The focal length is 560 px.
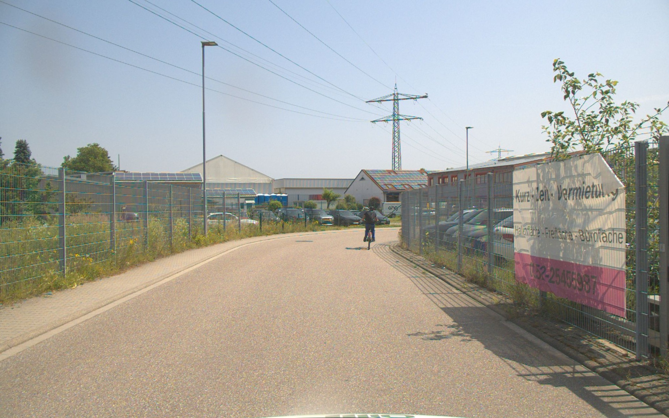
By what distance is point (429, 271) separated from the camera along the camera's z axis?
44.6 ft

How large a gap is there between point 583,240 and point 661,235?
34.6 inches

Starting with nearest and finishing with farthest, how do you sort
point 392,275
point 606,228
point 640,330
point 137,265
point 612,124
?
point 640,330
point 606,228
point 612,124
point 392,275
point 137,265

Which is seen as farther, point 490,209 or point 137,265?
point 137,265

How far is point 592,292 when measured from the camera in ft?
21.9

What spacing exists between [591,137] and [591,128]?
0.12 meters

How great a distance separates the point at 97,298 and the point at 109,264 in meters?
3.66

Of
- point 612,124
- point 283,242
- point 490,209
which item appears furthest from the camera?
point 283,242

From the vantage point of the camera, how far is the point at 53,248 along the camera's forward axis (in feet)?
38.7

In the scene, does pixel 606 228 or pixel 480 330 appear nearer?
pixel 606 228

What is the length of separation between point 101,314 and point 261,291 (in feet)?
9.77

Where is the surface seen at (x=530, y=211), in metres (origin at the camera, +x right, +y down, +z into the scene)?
(2.91, 0.09, 8.61)

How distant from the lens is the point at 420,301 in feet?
30.0

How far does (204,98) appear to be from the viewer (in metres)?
22.3

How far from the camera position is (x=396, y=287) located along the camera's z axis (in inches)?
424

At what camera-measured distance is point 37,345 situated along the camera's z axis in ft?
19.8

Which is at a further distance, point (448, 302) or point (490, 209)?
point (490, 209)

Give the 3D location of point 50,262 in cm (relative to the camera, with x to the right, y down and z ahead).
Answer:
(-476, 90, 924)

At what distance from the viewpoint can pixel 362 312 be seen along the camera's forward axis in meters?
8.16

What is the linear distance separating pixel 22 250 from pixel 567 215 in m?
9.74

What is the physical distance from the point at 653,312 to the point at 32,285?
8717 mm

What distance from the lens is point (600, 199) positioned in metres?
6.44

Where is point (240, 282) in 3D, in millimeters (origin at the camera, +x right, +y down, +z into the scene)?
(-1992, 1456, 11217)
